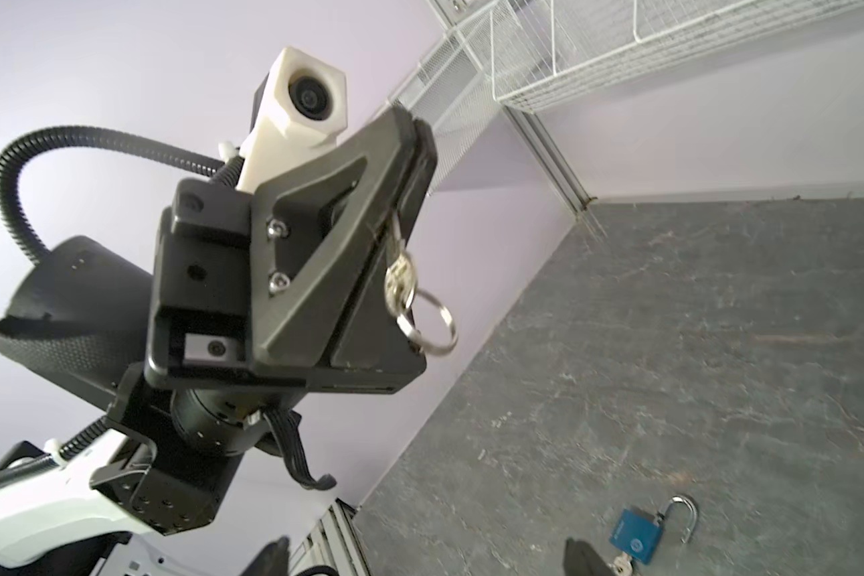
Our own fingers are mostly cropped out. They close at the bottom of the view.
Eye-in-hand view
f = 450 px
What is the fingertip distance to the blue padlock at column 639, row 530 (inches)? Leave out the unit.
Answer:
16.8
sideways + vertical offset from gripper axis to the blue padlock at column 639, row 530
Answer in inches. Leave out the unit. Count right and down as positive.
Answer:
8.3, 11.3
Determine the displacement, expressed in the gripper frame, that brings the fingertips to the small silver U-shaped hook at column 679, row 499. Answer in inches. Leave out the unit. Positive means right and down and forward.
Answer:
9.9, 10.4, 9.8
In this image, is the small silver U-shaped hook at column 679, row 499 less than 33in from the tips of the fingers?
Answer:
yes
